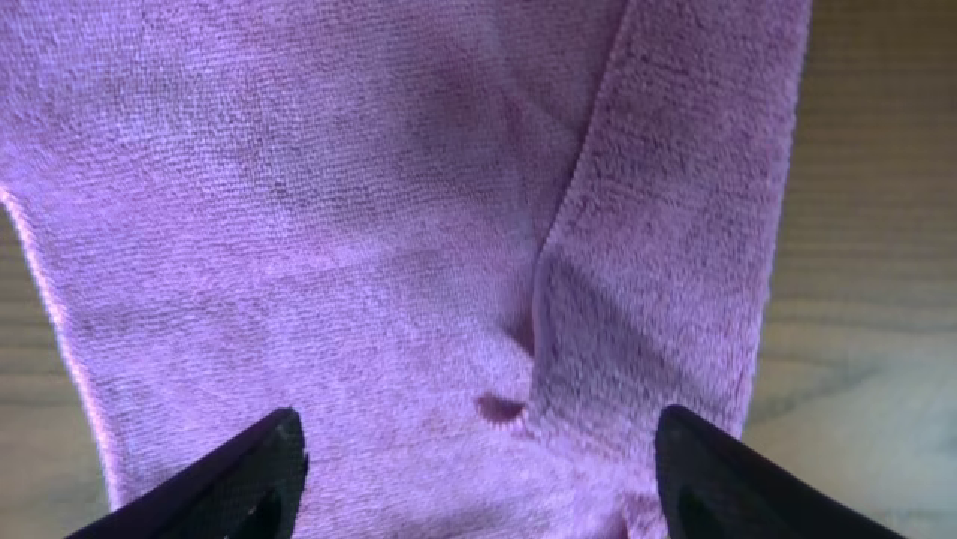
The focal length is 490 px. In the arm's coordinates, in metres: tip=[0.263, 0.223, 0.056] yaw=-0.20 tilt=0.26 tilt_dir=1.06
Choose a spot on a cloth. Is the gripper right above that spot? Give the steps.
Cloth: at (397, 216)
Where the gripper would land: (458, 335)
Gap right in the picture ≈ -0.019 m
Gap up in the picture ≈ 0.040 m
Picture right, in the arm's axes = (cos(yaw), sin(yaw)) = (cos(-0.20), sin(-0.20)) = (0.980, -0.199)
Picture up, in the arm's axes = (-sin(yaw), cos(yaw)) = (0.199, 0.980)
Move = gap right × picture right + gap up × picture up = -0.019 × (0.980, -0.199) + 0.040 × (0.199, 0.980) = (-0.011, 0.043) m
Goal = tip + move = (0.263, 0.223) + (-0.011, 0.043) = (0.252, 0.266) m
Length of the move = √((-0.011)² + 0.043²) = 0.044 m
Lined up (within 0.02 m)? 0.044 ≥ 0.02, so no
